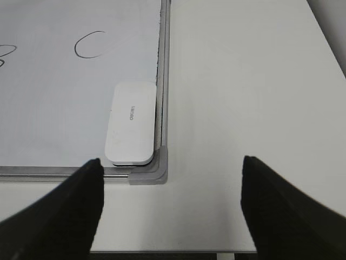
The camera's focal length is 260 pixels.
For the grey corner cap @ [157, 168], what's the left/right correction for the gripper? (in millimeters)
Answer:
Centering the tool tip on the grey corner cap @ [157, 168] calls for a sideways translation of 15 millimeters to the left.
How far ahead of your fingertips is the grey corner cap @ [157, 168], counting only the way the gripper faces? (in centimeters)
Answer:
In the pointing direction, the distance still to close between the jaws and the grey corner cap @ [157, 168] is 17.4 centimeters.
